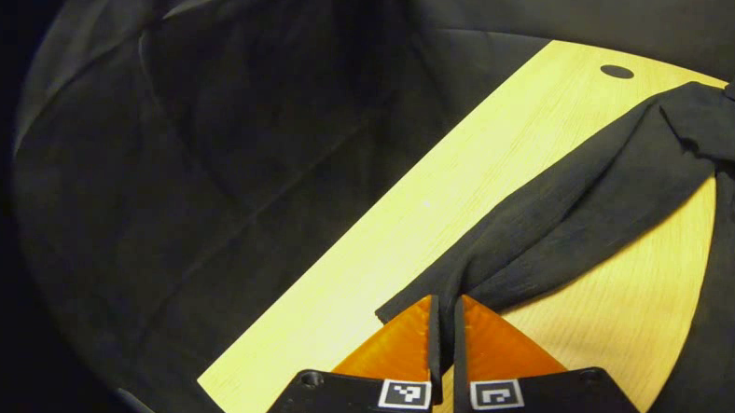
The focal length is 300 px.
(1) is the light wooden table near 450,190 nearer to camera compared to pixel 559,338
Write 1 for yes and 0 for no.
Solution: 0
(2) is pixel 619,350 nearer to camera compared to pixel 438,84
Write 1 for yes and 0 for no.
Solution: 1
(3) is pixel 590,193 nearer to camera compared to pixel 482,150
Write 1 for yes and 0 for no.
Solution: 1
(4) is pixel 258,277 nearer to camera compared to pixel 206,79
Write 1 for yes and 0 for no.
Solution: 0
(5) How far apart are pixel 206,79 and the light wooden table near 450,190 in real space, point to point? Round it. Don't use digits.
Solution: thirty-seven centimetres
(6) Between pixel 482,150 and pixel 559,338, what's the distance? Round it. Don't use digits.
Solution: eighteen centimetres
